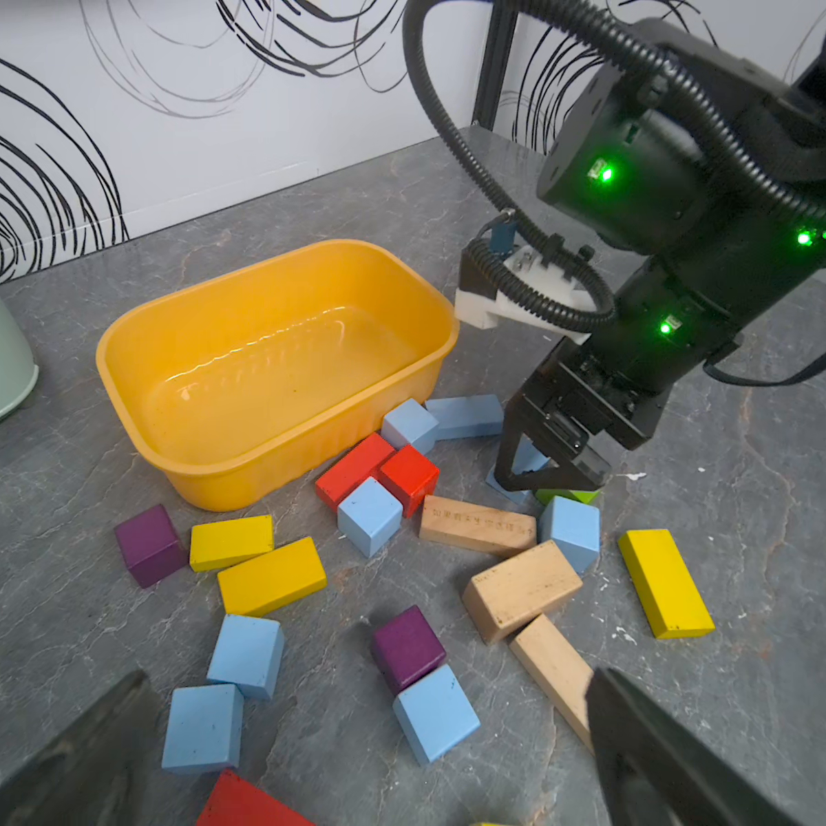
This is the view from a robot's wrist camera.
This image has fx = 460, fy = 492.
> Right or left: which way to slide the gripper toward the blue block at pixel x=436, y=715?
Right
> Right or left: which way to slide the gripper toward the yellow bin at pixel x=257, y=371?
Left
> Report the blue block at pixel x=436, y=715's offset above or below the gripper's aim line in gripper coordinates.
0.133 m down
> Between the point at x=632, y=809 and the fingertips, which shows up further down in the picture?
The point at x=632, y=809
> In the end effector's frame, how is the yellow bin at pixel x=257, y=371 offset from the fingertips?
0.096 m left; 0.057 m down; 0.305 m forward
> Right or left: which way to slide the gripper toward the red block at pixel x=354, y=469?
Left
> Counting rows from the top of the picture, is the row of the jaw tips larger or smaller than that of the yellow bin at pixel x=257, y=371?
Larger
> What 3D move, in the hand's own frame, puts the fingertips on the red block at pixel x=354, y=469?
0.011 m left; 0.089 m down; 0.212 m forward
